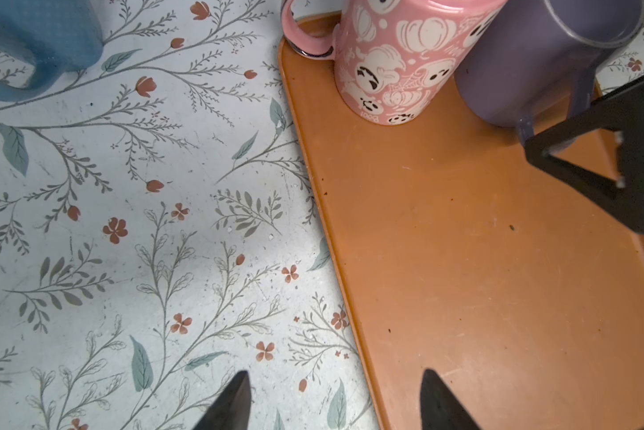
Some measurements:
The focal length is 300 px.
Question: Relative to the blue mug near 15,11, does the gripper go toward or away from it when sliding slightly right in the camera's view?
Answer: away from

Question: To slide the blue mug near 15,11 until it touches the pink ghost-print mug near 406,43, which way, right or left, must the blue mug near 15,11 be pushed as seen in the image?
Answer: right

Question: Is it false that the orange tray near 507,296 sits right of the photo's centre?
Answer: no

